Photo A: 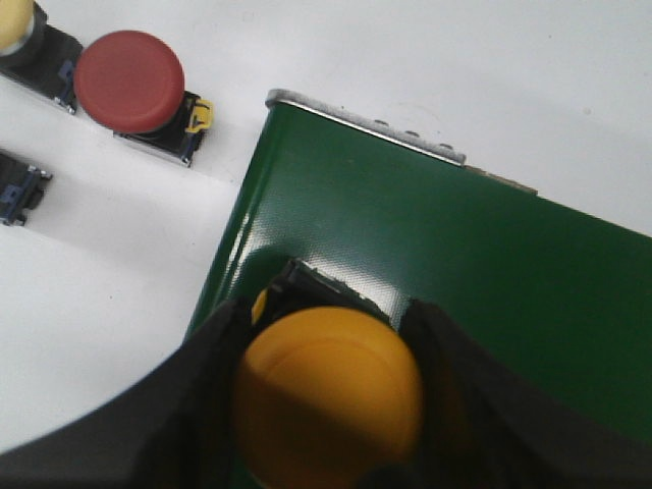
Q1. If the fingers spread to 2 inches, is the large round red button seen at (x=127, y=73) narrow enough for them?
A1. yes

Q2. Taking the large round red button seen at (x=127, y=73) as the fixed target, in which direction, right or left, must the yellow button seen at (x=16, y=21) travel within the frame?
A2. right

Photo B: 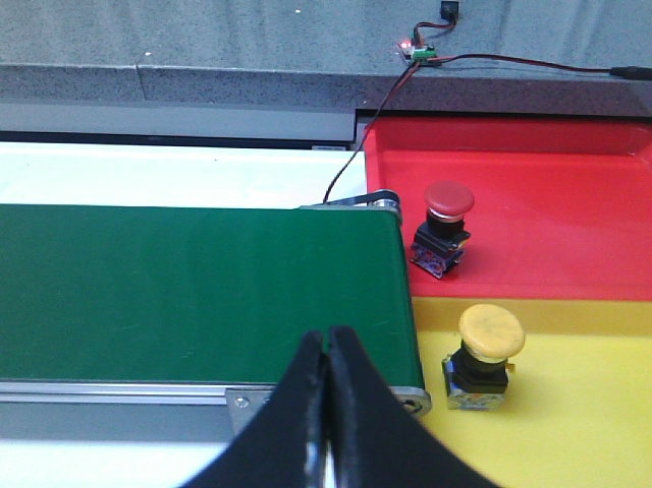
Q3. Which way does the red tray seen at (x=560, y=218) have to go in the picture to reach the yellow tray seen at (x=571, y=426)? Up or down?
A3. down

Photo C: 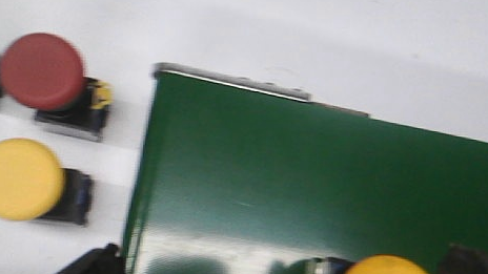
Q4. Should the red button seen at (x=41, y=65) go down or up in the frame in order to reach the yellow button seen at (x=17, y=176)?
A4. down

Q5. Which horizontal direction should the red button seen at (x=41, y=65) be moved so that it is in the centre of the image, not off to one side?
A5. right

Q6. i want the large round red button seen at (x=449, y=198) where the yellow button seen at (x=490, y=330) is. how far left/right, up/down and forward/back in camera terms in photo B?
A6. 0.1 inches right; 3.3 inches down; 3.4 inches back

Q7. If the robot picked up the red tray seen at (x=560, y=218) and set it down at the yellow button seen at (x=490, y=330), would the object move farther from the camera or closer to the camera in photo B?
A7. closer

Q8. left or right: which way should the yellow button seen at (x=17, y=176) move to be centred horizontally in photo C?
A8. right

